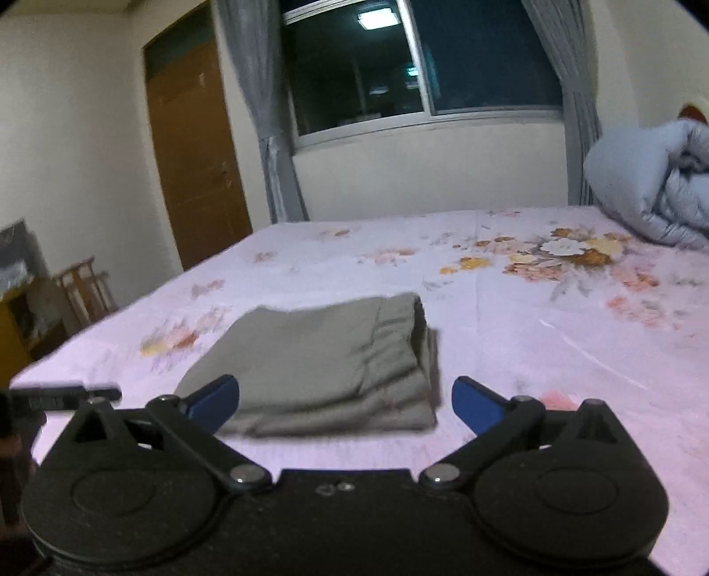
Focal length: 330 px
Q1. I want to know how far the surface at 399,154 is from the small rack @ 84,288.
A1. It's about 218.8cm.

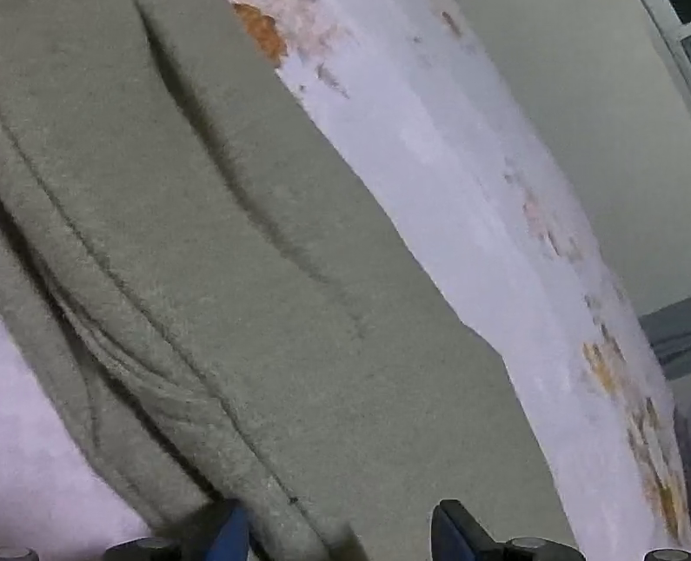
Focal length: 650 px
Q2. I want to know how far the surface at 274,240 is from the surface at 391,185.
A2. It's about 21.0cm.

